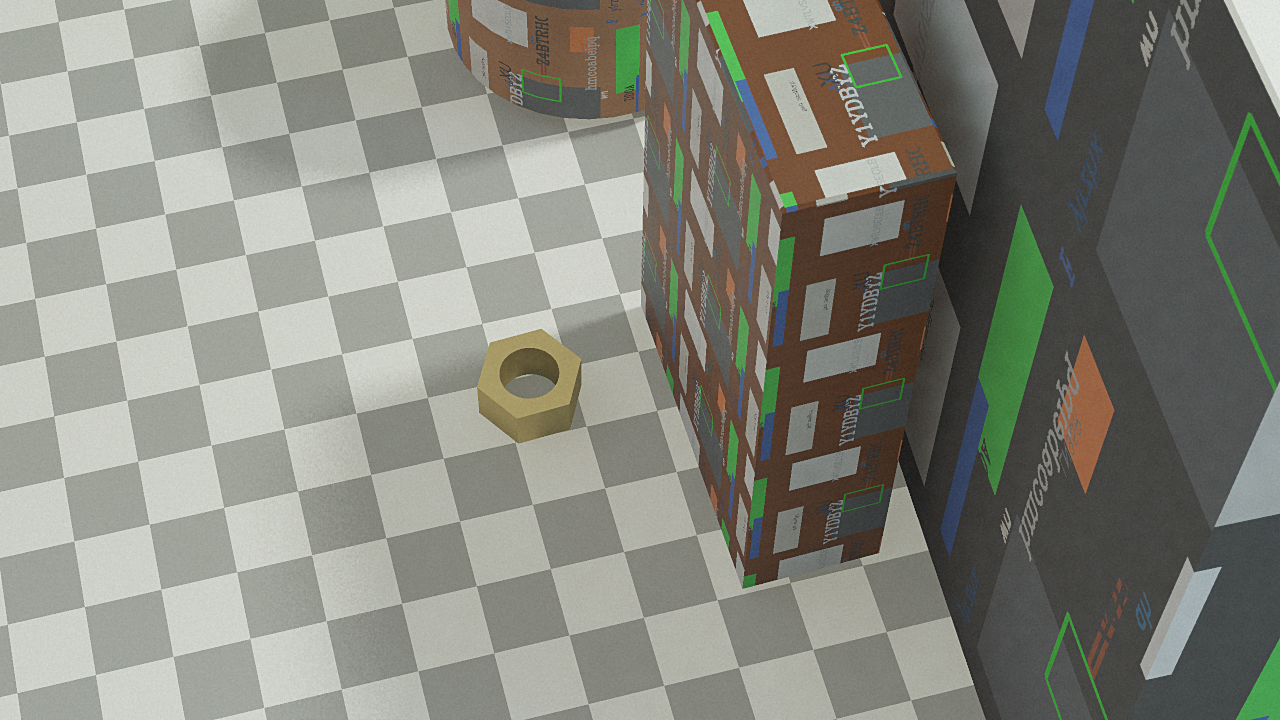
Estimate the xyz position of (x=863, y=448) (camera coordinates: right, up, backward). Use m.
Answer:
(0.055, -0.022, -0.584)

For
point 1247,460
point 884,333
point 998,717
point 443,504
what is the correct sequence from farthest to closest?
1. point 443,504
2. point 998,717
3. point 884,333
4. point 1247,460

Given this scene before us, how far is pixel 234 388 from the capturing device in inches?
26.09

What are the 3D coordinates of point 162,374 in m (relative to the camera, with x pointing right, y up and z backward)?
(-0.133, -0.004, -0.665)

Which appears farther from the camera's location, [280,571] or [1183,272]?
[280,571]

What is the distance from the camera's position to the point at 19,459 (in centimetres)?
65.0

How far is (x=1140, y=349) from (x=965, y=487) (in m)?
0.147

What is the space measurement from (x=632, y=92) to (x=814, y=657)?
7.14 inches

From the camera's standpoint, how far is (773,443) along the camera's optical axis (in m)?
0.569

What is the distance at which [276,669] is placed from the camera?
0.617m

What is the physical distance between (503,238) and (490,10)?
65mm

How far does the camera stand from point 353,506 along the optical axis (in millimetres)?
643

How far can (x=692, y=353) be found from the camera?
62.0 cm

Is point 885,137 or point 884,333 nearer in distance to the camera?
point 885,137

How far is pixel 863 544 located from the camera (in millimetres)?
629

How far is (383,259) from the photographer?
0.687 m

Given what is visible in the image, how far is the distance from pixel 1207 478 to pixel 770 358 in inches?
5.31
